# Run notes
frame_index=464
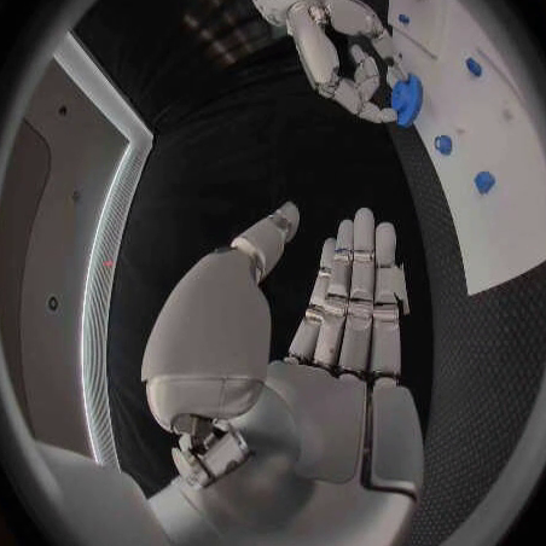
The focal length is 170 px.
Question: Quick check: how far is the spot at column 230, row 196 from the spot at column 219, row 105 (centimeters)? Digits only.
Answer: 87.9

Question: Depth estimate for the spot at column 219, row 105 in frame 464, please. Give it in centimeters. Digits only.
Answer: 102.5

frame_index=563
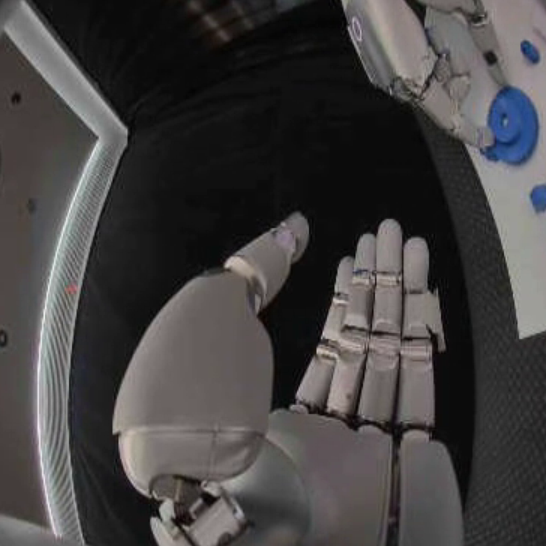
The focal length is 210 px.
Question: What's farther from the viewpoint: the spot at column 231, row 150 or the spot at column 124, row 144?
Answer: spot at column 124, row 144

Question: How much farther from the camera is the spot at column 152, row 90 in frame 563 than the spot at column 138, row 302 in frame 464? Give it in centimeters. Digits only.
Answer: 38.7

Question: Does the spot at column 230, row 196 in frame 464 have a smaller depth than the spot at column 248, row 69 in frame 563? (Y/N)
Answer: Y.

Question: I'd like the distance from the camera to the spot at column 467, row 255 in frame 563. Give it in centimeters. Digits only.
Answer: 21.3

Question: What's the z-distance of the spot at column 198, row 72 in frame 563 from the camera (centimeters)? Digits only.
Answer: 113.8

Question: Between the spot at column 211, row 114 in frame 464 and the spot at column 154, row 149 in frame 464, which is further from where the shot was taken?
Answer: spot at column 154, row 149 in frame 464

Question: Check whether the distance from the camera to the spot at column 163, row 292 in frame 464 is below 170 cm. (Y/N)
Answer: Y.

